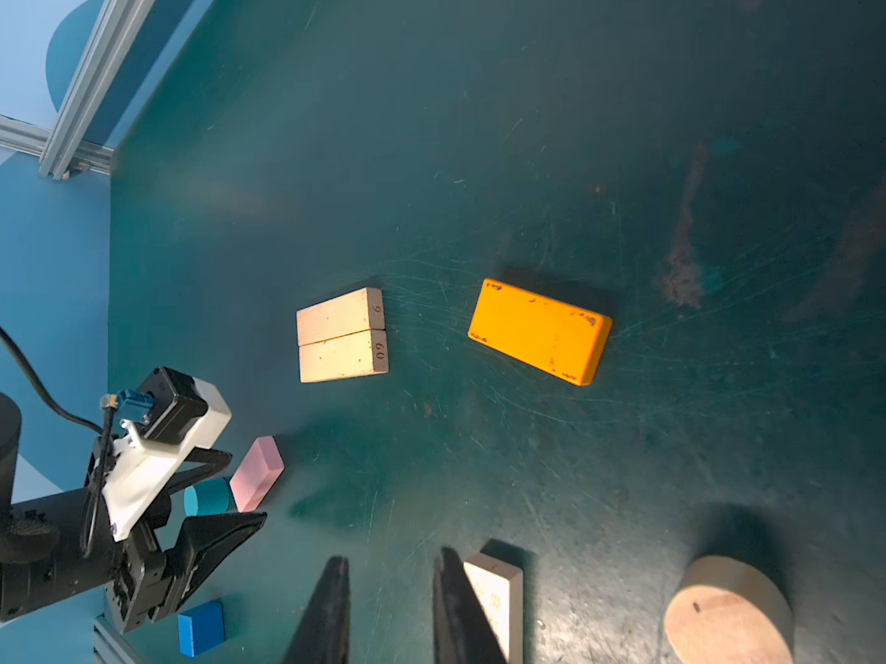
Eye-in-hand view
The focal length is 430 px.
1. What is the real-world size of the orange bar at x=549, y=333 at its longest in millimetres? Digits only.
57
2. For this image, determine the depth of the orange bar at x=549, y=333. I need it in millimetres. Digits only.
185
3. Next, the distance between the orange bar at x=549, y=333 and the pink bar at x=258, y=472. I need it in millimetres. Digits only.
253
